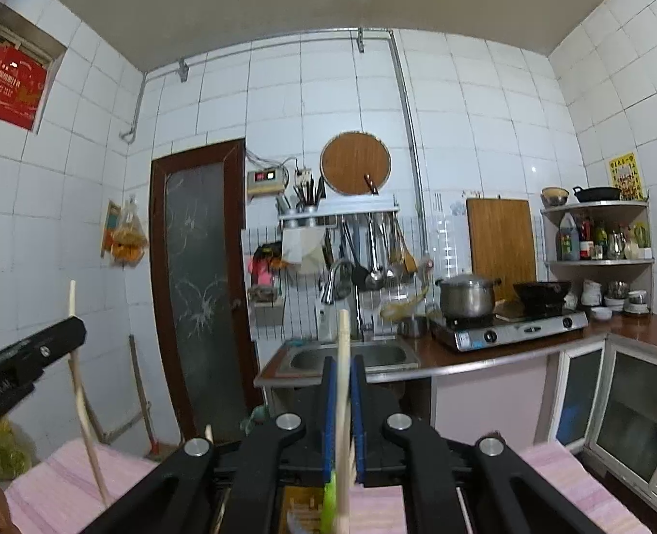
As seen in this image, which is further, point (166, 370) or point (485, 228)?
point (166, 370)

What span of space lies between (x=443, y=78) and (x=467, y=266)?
46.78 inches

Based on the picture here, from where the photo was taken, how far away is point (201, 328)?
5.211 feet

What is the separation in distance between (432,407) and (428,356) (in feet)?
0.661

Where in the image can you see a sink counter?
[355,355]

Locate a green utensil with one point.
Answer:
(328,505)

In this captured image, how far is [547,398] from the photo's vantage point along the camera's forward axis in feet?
3.089

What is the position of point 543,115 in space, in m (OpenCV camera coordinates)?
(1.458, -1.086, 1.465)

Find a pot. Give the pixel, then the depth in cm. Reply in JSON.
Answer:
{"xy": [466, 297], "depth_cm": 108.9}

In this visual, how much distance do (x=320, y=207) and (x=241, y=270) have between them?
0.533m

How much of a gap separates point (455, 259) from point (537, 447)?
1.211 m

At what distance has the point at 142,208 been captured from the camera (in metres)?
1.587

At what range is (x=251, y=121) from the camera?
155.3 centimetres

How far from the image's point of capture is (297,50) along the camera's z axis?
5.063ft

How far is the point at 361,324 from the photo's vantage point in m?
1.428

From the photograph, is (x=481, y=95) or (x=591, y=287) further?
(x=481, y=95)

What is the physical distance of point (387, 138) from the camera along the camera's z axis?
1514mm

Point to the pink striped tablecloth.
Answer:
(583, 495)

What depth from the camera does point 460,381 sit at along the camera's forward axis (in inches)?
37.04

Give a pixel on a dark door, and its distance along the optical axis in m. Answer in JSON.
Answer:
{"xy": [195, 282], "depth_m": 1.588}

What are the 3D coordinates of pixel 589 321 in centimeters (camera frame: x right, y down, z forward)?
(134.4, 25.4, 108.1)
